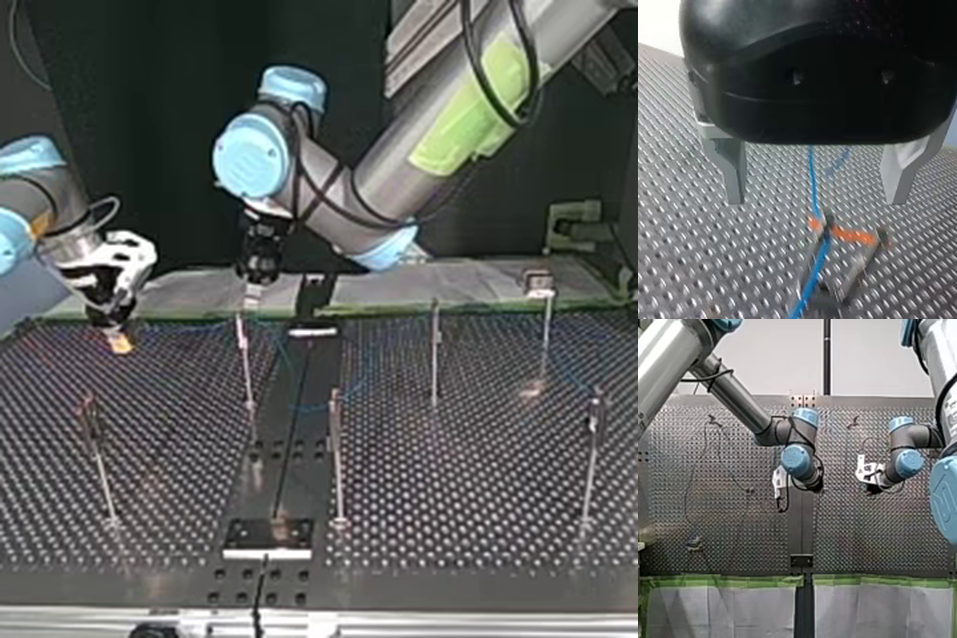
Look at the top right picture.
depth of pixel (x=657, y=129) 21.5 in
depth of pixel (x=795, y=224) 18.4 in
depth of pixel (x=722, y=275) 14.4 in
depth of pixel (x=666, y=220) 16.0 in
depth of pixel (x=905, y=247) 19.7 in
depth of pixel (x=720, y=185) 19.0 in
